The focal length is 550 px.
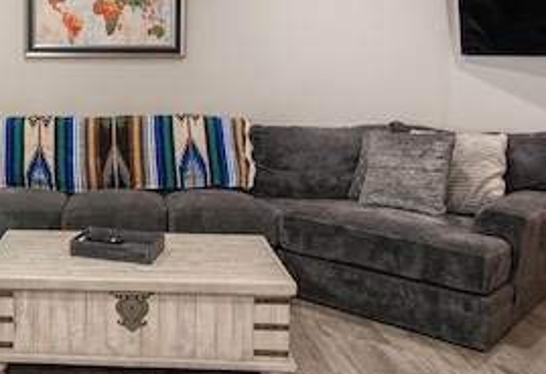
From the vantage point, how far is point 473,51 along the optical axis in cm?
389

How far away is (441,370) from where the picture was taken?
2.75m

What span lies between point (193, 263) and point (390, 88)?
2.31m

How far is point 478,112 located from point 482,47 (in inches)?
19.2

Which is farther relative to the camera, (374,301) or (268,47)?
(268,47)

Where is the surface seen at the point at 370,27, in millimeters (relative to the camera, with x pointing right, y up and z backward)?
(674, 1153, -3982)

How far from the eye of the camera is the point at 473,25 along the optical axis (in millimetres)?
3800

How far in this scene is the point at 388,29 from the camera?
400 centimetres

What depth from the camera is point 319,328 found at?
9.89 ft

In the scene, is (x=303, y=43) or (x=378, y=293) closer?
(x=378, y=293)

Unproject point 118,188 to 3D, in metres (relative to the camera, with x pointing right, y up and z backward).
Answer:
(-1.01, -0.01, -3.48)

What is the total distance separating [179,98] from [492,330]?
2.26 m

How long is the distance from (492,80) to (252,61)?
1.62 m

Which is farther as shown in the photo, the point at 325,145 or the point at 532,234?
the point at 325,145

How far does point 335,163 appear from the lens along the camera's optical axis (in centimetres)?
369

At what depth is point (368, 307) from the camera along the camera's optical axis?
3.14m

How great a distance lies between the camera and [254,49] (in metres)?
3.89

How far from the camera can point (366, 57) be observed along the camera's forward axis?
4028mm

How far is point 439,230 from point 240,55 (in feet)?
5.75

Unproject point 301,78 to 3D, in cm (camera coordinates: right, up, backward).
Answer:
(19, 80, -399)

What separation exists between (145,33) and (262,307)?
2.20m
